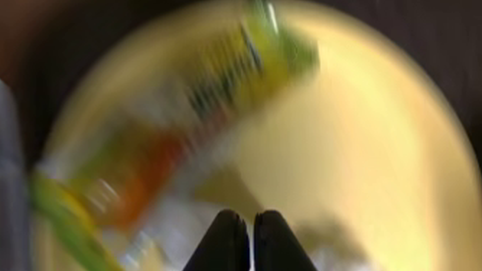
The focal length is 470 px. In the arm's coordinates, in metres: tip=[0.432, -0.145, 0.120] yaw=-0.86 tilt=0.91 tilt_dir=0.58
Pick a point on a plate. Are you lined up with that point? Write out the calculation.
Plate: pixel (354, 160)
Where the gripper would land if lowered straight down: (197, 263)
Error right in the image: about 0.073 m
Error up in the image: about 0.047 m
Image right, in the arm's axes = (cos(yaw), sin(yaw)) = (cos(-0.86), sin(-0.86)) = (0.652, -0.758)
Image up, in the arm's axes = (-sin(yaw), cos(yaw)) = (0.758, 0.652)
Move = error right * image right + error up * image up = 0.073 * (0.652, -0.758) + 0.047 * (0.758, 0.652) = (0.083, -0.025) m
New position = tip + move = (0.432, -0.145) + (0.083, -0.025) = (0.515, -0.170) m
Distance to move = sqrt(0.083^2 + (-0.025)^2) = 0.087 m
Lined up (within 0.02 m)? 0.087 >= 0.02, so no
